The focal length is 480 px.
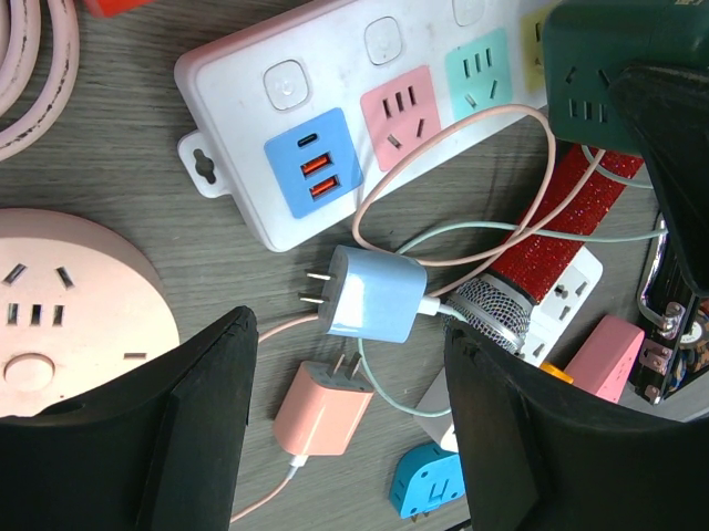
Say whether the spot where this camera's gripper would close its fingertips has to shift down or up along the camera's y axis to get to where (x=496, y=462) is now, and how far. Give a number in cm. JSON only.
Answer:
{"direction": "down", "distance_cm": 2.0}

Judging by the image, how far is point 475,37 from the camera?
0.197m

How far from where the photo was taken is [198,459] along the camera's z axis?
0.091 meters

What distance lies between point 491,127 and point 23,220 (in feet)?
0.624

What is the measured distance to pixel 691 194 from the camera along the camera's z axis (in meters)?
0.158

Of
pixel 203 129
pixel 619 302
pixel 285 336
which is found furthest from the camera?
pixel 619 302

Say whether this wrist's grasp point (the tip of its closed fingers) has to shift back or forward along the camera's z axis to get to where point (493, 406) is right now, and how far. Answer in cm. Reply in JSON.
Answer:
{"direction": "back", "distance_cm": 5.5}

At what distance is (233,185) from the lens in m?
0.177

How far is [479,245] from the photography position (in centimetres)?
29.2

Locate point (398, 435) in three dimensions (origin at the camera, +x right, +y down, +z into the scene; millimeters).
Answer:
(30, 118, 331)

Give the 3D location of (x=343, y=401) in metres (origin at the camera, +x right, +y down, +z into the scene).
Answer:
(-0.006, 0.071, 0.252)

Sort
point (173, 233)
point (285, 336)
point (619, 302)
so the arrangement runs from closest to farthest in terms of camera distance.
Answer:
1. point (173, 233)
2. point (285, 336)
3. point (619, 302)

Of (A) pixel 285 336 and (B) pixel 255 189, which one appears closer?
(B) pixel 255 189

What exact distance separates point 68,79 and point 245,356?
0.106 m

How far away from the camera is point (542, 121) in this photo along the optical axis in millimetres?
217

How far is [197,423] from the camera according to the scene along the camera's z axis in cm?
9.0

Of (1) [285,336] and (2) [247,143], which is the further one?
(1) [285,336]

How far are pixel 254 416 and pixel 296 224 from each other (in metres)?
0.125

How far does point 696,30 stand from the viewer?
141 mm

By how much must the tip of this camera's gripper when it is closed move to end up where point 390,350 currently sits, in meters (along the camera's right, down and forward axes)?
(0.023, 0.033, 0.144)

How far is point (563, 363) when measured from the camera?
0.396 meters

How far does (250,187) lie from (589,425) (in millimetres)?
142

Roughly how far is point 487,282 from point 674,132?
0.134 metres

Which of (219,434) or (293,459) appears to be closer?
(219,434)

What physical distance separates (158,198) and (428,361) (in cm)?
19.8

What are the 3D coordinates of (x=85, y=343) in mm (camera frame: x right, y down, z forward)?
(-96, 28, 172)

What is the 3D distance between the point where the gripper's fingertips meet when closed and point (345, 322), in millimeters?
80
